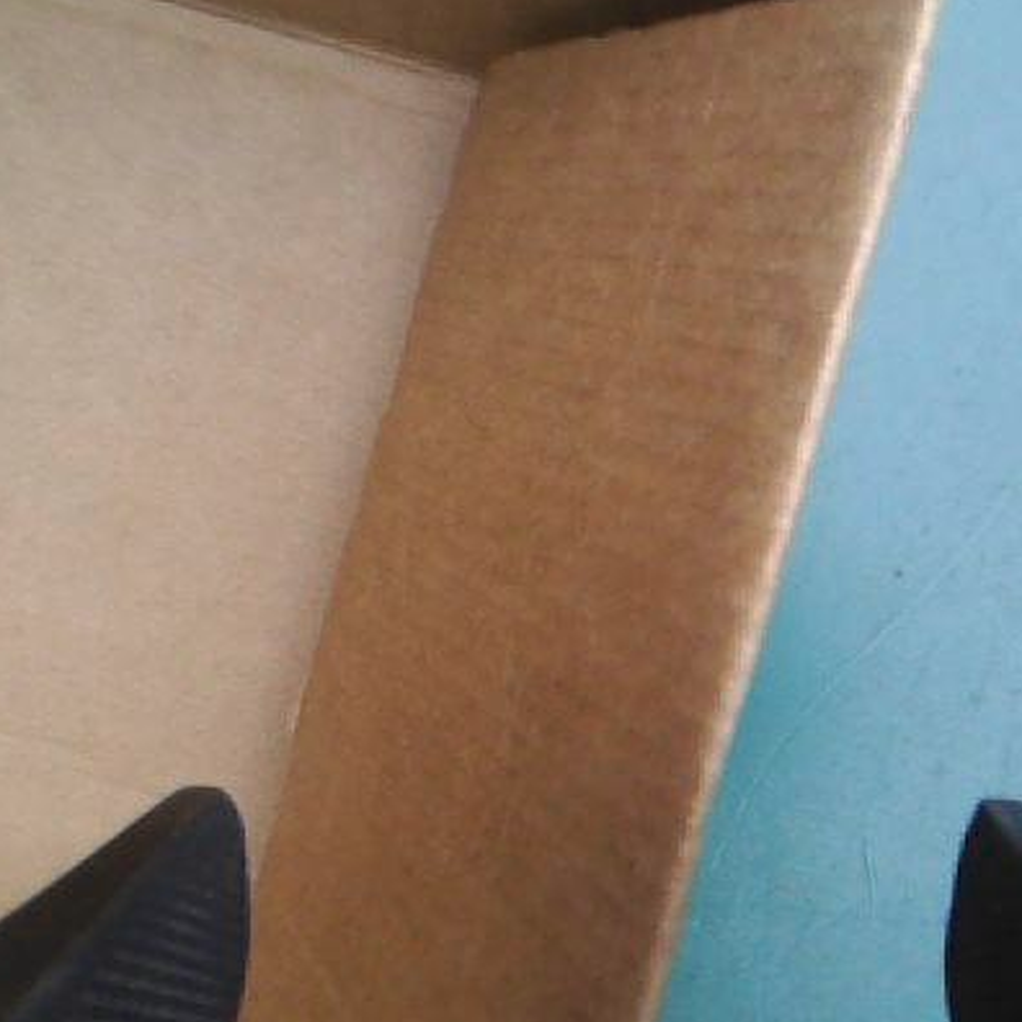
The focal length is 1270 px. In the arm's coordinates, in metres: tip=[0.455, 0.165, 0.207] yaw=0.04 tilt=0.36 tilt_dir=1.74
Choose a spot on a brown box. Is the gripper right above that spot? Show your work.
Brown box: pixel (292, 416)
Where the gripper would land: (619, 714)
Error right in the picture ≈ -0.063 m
Error up in the picture ≈ 0.056 m
Picture right, in the arm's axes = (cos(yaw), sin(yaw)) = (cos(0.04), sin(0.04)) = (0.999, 0.040)
Picture up, in the arm's axes = (-sin(yaw), cos(yaw)) = (-0.040, 0.999)
Move = error right * picture right + error up * picture up = -0.063 * (0.999, 0.040) + 0.056 * (-0.040, 0.999) = (-0.065, 0.053) m
New position = tip + move = (0.455, 0.165) + (-0.065, 0.053) = (0.390, 0.218) m
Length of the move = sqrt((-0.065)^2 + 0.053^2) = 0.084 m
Lined up (within 0.02 m)? 0.084 >= 0.02, so no
